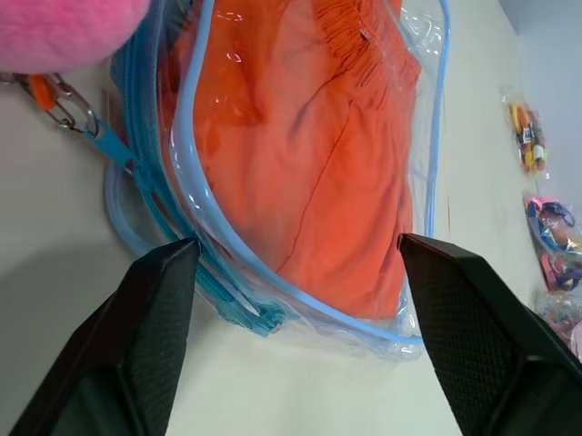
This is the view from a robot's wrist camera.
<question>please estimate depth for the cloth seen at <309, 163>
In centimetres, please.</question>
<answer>15.1 cm</answer>
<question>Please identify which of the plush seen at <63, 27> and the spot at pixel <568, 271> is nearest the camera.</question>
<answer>The plush seen at <63, 27></answer>
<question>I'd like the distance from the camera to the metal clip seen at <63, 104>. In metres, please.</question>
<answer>0.106 m</answer>
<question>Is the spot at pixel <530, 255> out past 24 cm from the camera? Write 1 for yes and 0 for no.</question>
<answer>1</answer>
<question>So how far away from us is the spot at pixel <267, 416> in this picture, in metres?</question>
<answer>0.140 m</answer>
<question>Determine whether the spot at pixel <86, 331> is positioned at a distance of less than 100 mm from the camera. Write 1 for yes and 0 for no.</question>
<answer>1</answer>
